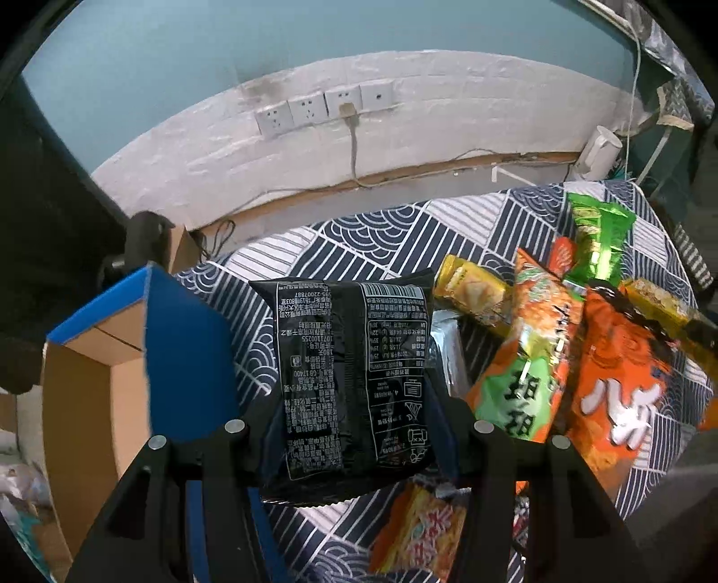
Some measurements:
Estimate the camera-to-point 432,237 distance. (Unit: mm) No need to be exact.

252 millimeters

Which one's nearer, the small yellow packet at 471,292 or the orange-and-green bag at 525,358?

The orange-and-green bag

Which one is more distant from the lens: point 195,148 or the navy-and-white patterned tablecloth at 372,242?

Point 195,148

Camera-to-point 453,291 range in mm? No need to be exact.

214 millimeters

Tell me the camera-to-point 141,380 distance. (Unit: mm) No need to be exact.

235 millimeters

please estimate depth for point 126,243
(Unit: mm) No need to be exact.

556 millimeters

